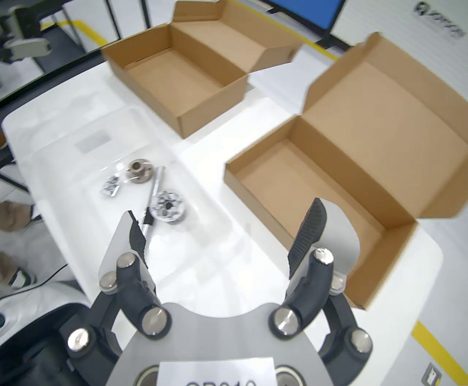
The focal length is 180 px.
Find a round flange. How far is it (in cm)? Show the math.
Location: (140, 170)
Edges: (125, 171), (153, 171)
Size in the image = 153 − 125 = 28 px
Actual size ≈ 5.4 cm
Distance = focal length × actual size ÷ size in the image = 180 × 5.4 ÷ 28 = 34.7 cm
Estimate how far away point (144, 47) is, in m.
0.468
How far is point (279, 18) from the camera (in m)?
1.504
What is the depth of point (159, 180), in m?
0.350
